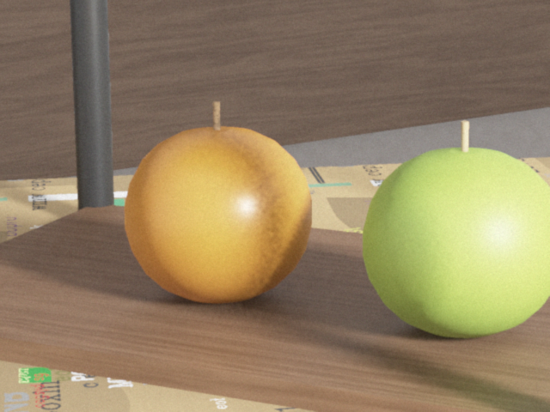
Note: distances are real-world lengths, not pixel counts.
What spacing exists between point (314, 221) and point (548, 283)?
219mm

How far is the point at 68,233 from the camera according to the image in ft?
2.554

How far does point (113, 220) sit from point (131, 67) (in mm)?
3754

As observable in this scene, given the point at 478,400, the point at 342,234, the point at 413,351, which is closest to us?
the point at 478,400

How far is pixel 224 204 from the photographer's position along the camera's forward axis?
0.645 m

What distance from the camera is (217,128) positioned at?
67.0 cm

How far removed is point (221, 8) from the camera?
4627 mm

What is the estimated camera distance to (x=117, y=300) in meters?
0.683

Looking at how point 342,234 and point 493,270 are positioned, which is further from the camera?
point 342,234

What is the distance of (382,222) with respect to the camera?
0.618 meters

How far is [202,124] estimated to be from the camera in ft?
15.306

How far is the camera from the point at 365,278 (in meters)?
0.707

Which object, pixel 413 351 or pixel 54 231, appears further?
pixel 54 231

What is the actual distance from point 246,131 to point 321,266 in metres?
0.078

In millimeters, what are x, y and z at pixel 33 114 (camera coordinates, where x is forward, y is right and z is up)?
(4412, -572, 217)

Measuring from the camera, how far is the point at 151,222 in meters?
0.653

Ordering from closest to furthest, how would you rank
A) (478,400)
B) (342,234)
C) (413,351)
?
(478,400) → (413,351) → (342,234)

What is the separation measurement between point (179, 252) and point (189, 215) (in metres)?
0.014

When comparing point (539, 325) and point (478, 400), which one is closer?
point (478, 400)

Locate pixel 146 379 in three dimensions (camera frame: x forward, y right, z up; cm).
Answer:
(61.9, -4.3, -5.8)

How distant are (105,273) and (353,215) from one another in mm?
156

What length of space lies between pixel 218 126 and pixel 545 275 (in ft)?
0.437

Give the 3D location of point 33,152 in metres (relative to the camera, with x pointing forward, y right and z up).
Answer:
(4.432, -0.575, 0.128)
